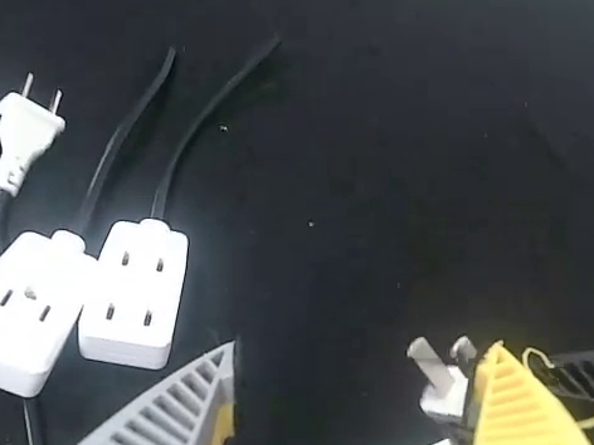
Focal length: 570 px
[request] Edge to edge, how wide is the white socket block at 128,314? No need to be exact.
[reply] Close to 3 cm.
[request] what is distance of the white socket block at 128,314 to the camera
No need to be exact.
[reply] Close to 19 cm.
